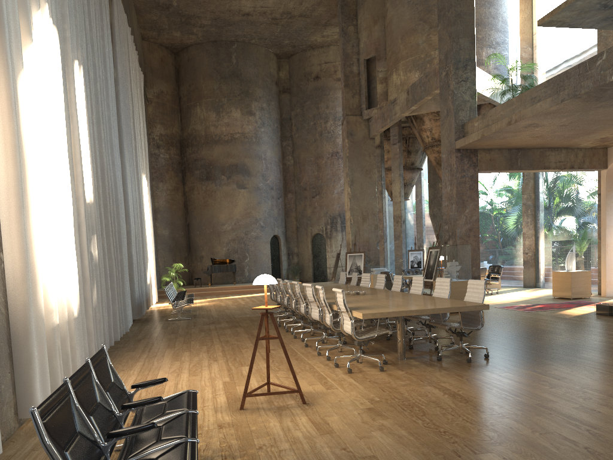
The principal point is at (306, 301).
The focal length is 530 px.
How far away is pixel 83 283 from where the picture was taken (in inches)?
287

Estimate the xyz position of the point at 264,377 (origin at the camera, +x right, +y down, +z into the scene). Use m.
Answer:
(-0.52, 0.93, 6.43)

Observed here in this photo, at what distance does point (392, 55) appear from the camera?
17.0 meters

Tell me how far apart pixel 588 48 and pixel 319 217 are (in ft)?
93.3

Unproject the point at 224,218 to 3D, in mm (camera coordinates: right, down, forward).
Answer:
(-3902, -3926, 24940)

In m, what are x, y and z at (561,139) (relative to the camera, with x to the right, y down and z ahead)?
(5.92, -3.74, 12.19)

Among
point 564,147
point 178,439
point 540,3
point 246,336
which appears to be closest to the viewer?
point 178,439

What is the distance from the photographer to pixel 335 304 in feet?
23.9

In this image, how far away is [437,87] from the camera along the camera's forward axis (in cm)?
1394

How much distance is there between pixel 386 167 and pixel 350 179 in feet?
9.97

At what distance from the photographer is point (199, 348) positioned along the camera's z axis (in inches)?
345

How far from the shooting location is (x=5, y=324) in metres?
4.65

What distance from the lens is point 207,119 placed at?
24662 mm

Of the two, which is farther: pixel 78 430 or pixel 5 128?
pixel 5 128

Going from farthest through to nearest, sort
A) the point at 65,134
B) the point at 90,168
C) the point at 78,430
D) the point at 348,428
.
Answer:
the point at 90,168
the point at 65,134
the point at 348,428
the point at 78,430

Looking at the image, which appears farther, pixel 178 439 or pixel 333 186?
pixel 333 186

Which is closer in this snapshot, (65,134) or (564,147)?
(65,134)

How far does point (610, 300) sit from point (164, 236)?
18671mm

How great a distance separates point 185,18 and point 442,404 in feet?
72.7

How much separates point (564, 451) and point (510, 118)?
855cm

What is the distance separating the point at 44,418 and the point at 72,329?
4.18 m

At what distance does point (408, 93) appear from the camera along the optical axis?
1576 cm

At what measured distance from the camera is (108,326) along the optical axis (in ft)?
29.3
